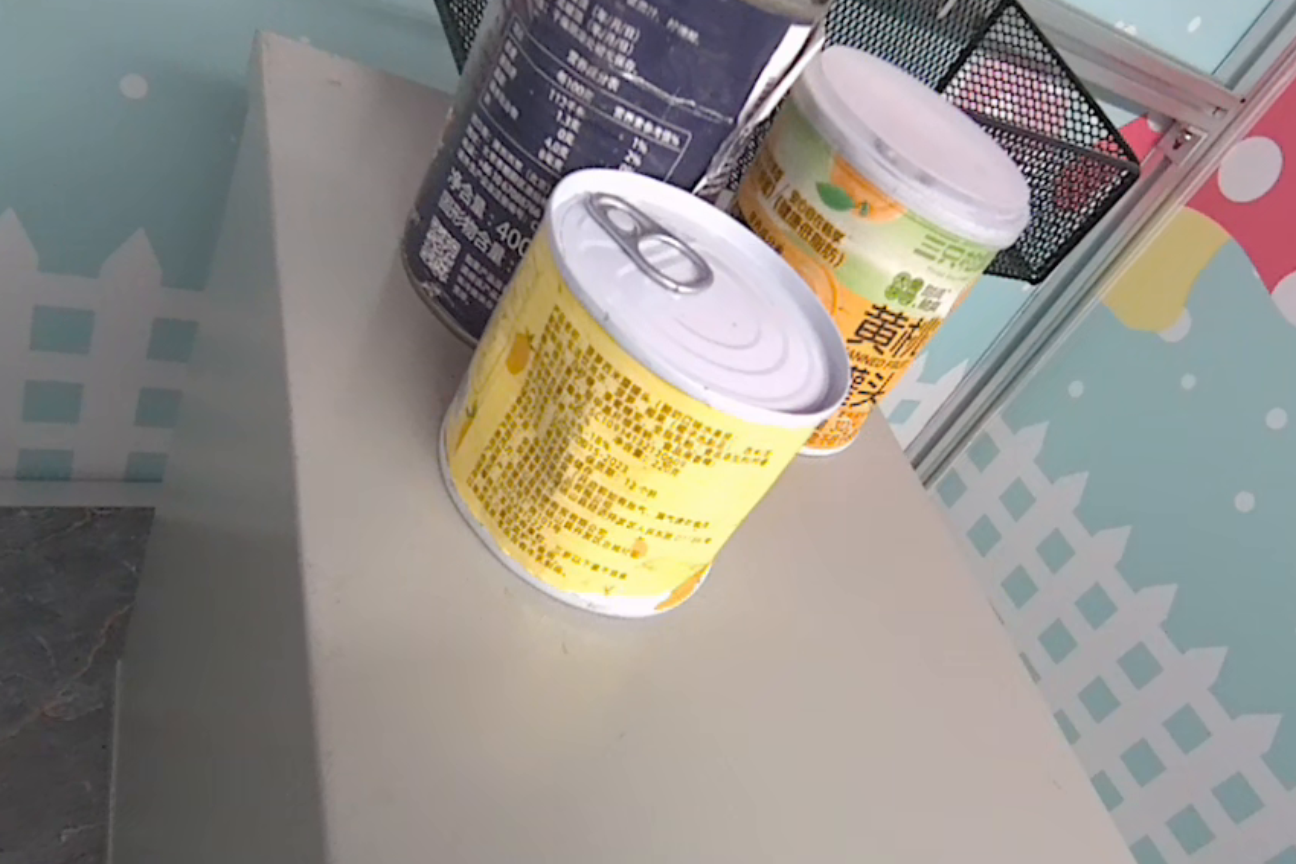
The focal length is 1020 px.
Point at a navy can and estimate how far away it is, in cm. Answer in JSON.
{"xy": [648, 38], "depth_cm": 22.2}
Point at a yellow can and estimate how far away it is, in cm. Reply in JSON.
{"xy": [657, 369], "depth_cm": 19.3}
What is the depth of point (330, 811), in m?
0.172
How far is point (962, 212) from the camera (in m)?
0.269
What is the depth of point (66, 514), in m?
0.598
